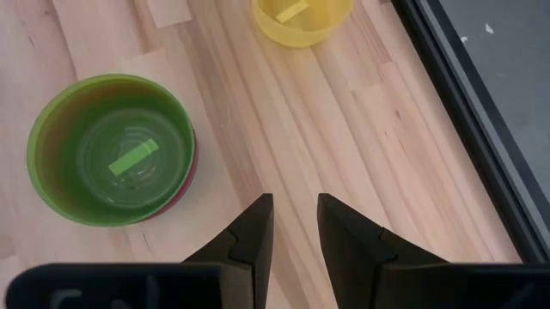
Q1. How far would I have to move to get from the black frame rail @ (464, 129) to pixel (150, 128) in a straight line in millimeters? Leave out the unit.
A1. 364

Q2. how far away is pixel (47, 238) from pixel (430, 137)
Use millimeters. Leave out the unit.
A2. 430

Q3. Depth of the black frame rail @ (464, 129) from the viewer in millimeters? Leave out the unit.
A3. 344

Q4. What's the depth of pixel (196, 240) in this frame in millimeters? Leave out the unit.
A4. 279

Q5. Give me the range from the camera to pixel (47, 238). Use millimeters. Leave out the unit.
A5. 259

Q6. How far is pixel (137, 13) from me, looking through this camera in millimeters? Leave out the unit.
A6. 318

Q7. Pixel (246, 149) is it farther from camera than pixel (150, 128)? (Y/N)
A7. Y.

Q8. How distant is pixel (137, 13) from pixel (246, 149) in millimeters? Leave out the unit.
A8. 204

